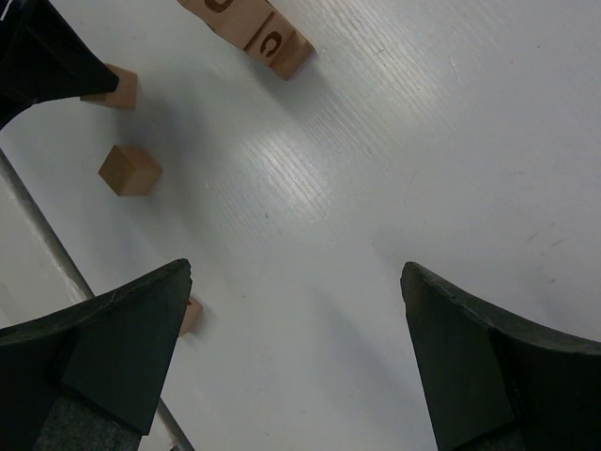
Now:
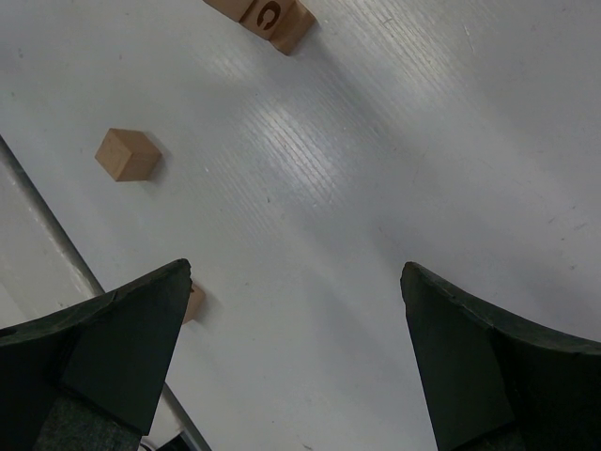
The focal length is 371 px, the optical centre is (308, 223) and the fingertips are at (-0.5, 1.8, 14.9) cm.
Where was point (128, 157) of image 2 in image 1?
[131, 172]
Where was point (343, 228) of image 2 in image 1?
[338, 243]
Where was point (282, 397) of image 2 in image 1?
[276, 409]
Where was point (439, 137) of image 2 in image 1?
[428, 158]
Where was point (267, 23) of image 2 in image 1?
[269, 50]
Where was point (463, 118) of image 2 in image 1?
[450, 141]
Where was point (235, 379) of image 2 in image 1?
[230, 391]
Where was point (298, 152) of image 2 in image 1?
[295, 171]
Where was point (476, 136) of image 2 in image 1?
[462, 158]
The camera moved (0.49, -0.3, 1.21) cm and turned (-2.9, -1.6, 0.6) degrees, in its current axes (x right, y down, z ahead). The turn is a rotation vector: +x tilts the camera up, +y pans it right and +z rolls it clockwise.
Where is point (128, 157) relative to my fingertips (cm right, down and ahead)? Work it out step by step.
In image 1: (131, 172)
Lens distortion: small
Corrected for the turn = (131, 172) rotated by (2.9, 1.6, -0.6) degrees = (142, 155)
Shift in x = 142 − 128 = 14 px
Pixels from centre = 142 − 308 = -166 px
Depth = (focal length × move right − pixels from centre × move ahead) ÷ shift = (371 × 0.49 − (-166) × 1.21) ÷ 14 = (181.79 − (-200.86)) ÷ 14 = 382.65 ÷ 14 = 27.3 cm
Right of the camera = (x − centre x) × depth ÷ focal length = (128 − 308) × 27.3 ÷ 371 = -13.2 cm
Down from the camera = (y − centre y) × depth ÷ focal length = (157 − 223) × 27.3 ÷ 371 = -4.9 cm
Offset = (right, down, depth) − fingertips = (-13.2, -4.9, 27.3) − (-0.5, 1.8, 14.9) = (-12.7, -6.7, 12.4) cm
Would closing now pinch that exact spot? no
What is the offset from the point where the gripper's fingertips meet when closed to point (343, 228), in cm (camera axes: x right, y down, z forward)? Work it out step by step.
In image 1: (338, 243)
Lens distortion: small
Corrected for the turn = (338, 243) rotated by (2.9, 1.6, -0.6) degrees = (349, 224)
Shift in x = 349 − 343 = 6 px, too small to triangulate
Depth ≈ 25.0 cm
Right of the camera = (x − centre x) × depth ÷ focal length = (343 − 308) × 25.0 ÷ 371 = 2.4 cm
Down from the camera = (y − centre y) × depth ÷ focal length = (228 − 223) × 25.0 ÷ 371 = 0.3 cm
Offset = (right, down, depth) − fingertips = (2.4, 0.3, 25.0) − (-0.5, 1.8, 14.9) = (2.9, -1.5, 10.1) cm
Would closing now pinch that exact spot? no
